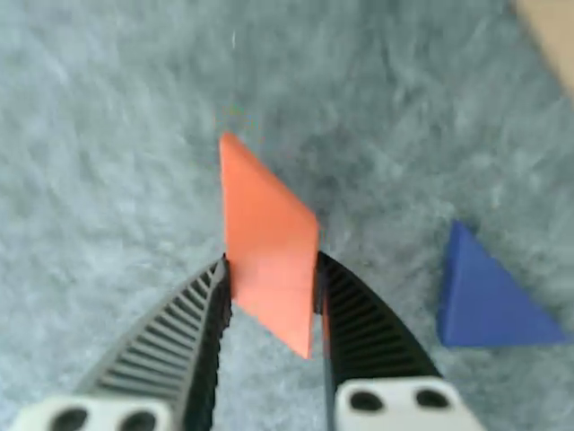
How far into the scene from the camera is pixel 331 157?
123 mm

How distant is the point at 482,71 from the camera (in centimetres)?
11.5

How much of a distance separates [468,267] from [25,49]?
145 millimetres

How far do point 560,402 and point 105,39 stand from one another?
0.212 metres

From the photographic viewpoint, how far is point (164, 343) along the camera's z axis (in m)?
0.089

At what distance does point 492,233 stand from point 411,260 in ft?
0.089

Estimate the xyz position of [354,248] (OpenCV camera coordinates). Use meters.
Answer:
(0.025, 0.012, 0.134)

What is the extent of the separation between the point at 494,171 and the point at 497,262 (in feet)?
0.093

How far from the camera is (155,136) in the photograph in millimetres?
122

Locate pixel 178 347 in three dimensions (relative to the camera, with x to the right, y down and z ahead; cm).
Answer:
(-2.1, 2.9, 8.8)

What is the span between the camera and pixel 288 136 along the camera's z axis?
12.1cm

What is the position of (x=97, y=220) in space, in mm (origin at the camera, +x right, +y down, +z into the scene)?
(-58, 3, 132)

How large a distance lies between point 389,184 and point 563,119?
0.053 m

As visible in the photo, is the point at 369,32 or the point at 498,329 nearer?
the point at 369,32

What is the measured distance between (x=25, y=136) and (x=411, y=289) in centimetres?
13.2

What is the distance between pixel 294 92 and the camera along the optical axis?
11.7cm

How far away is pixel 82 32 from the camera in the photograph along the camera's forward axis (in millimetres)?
112

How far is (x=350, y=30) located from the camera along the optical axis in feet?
0.363

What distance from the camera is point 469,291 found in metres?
0.131

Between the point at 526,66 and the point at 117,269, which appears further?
the point at 117,269
